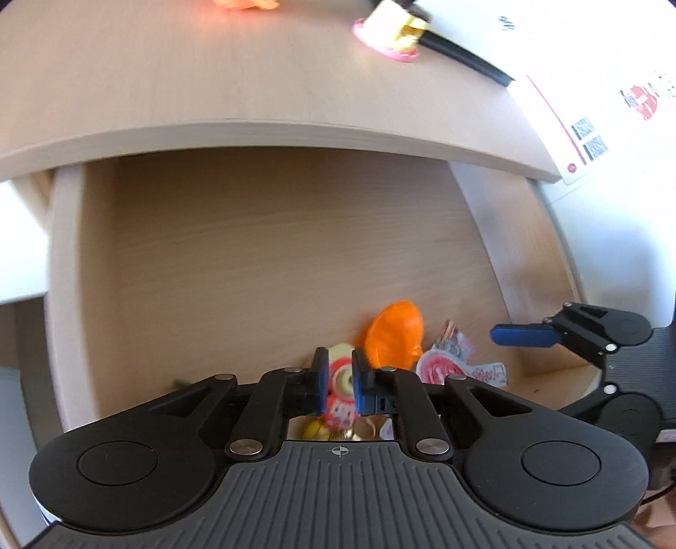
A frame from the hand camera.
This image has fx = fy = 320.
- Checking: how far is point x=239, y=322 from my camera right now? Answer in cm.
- 18.9 cm.
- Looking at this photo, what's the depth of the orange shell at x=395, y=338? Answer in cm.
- That's 21.4 cm.
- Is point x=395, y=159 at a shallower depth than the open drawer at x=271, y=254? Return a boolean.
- false
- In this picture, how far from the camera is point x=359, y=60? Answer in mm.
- About 137 mm.
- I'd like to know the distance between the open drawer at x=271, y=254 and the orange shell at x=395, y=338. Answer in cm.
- About 10.3 cm.
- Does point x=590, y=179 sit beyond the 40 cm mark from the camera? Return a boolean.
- false
